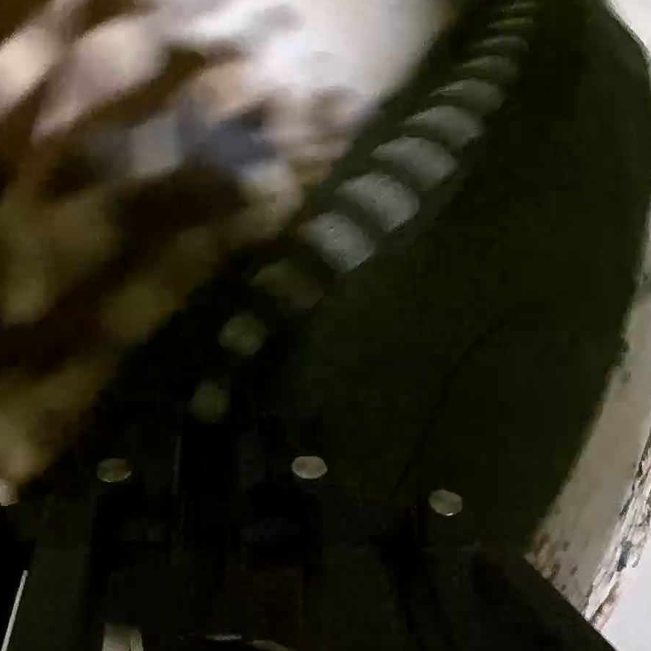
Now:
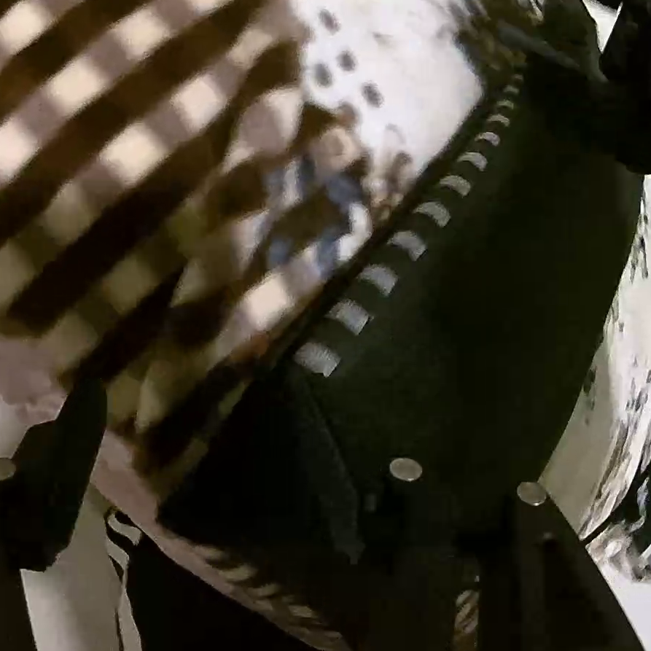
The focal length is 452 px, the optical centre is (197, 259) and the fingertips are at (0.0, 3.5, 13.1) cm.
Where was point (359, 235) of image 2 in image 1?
[278, 203]
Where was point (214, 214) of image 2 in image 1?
[43, 197]
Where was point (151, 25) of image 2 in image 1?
out of view
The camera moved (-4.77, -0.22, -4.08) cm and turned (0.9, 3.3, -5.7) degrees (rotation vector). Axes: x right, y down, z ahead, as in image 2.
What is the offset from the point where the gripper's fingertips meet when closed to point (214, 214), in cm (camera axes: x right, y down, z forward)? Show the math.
Same point in image 1: (43, 197)
Lens distortion: small
Without the rotation = (43, 197) rotated by (-0.9, -3.3, 5.7) degrees = (21, 186)
Shift in x = 21 - 214 = -193 px
Pixels from centre = 21 - 197 = -176 px
Depth = (focal length · move right - pixels from centre · move ahead) / shift = (452 · (-4.77) - (-176) · (-4.08)) / (-193) = (-2156.04 - 718.08) / (-193) = -2874.12 / (-193) = 14.9 cm
Right of the camera = (x - centre x) · depth / focal length = (214 - 197) · 14.9 / 452 = 0.6 cm
Down from the camera = (y - centre y) · depth / focal length = (214 - 259) · 14.9 / 452 = -1.5 cm
From the fingertips = (right, down, depth) - fingertips = (0.6, -1.5, 14.9) - (0.0, 3.5, 13.1) = (0.6, -5.0, 1.8) cm
Between the fingers? no
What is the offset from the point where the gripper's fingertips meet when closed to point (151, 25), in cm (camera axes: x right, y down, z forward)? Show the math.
Same point in image 1: out of view, so can't triangulate
Depth by eye ≈ 13.6 cm
Right of the camera ≈ -1.5 cm
Down from the camera ≈ -7.8 cm
From the fingertips = (right, down, depth) - fingertips = (-1.5, -7.8, 13.6) - (0.0, 3.5, 13.1) = (-1.5, -11.3, 0.5) cm
Between the fingers? no
